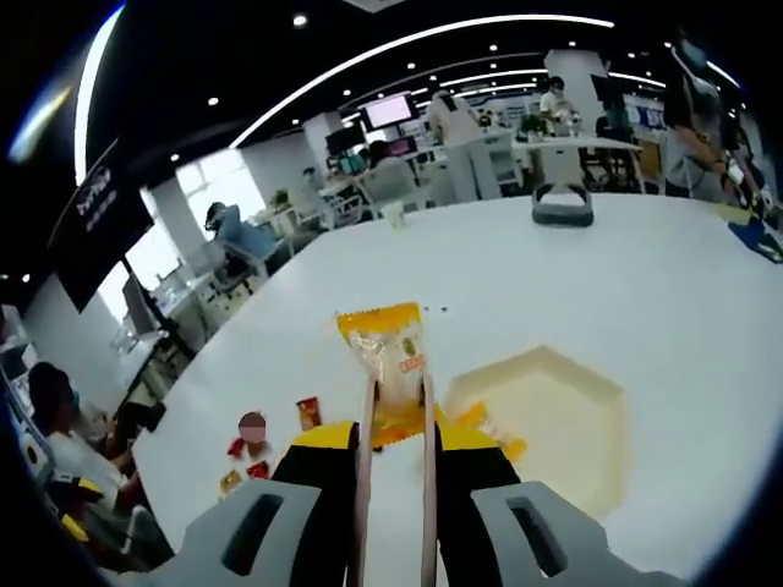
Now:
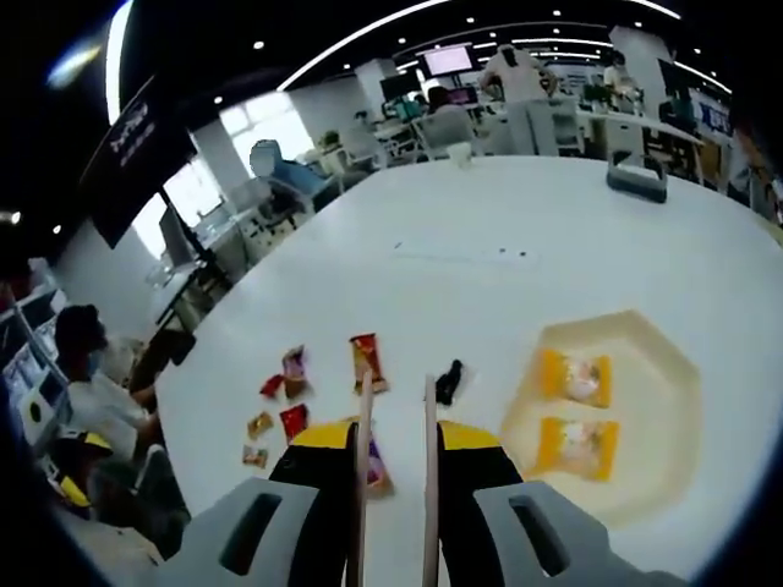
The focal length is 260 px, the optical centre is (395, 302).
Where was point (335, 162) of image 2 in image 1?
[286, 222]
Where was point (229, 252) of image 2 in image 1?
[188, 319]
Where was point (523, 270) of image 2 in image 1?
[443, 323]
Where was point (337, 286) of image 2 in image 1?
[284, 355]
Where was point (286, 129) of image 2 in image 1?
[239, 189]
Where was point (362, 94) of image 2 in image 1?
[310, 150]
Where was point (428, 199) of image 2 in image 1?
[364, 263]
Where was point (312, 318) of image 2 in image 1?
[265, 385]
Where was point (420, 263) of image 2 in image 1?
hidden
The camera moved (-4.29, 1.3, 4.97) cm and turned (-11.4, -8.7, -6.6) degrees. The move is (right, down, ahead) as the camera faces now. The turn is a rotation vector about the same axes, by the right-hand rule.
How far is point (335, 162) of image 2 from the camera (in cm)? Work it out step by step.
Same point in image 1: (286, 222)
Lens distortion: too large to triangulate
Depth ≈ 320.0 cm
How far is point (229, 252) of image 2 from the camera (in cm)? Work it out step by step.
Same point in image 1: (188, 319)
Lens distortion: too large to triangulate
Depth ≈ 183.4 cm
